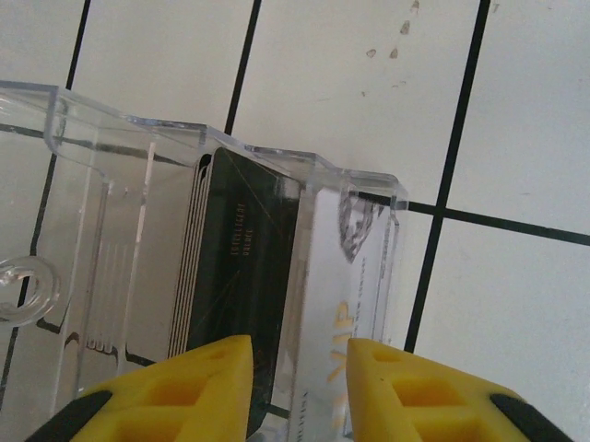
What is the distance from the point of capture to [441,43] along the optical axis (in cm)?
15.1

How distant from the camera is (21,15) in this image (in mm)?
208

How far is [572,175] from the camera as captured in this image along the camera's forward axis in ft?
0.448

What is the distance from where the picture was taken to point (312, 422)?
117mm

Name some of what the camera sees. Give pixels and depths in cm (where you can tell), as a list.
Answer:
- dark card (244, 267): 10.6 cm
- pale card marked VIP (346, 276): 12.4 cm
- clear plastic box (120, 267)

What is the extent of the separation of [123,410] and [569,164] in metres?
0.163

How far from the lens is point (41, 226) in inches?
7.74

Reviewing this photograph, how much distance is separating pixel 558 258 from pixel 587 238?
0.48 inches

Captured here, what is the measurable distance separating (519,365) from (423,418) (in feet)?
0.345

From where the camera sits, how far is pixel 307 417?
0.115 meters

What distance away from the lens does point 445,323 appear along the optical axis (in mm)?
145

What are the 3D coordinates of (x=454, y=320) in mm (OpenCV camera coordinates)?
(64, 39, 144)

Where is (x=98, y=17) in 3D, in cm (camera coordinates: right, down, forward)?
(-10.5, -11.1, 19.5)

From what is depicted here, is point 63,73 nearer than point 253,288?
No

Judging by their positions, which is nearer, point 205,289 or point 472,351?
point 205,289

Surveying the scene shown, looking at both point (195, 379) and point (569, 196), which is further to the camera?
point (569, 196)

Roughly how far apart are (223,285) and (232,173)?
30mm

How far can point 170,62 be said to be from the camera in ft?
0.598
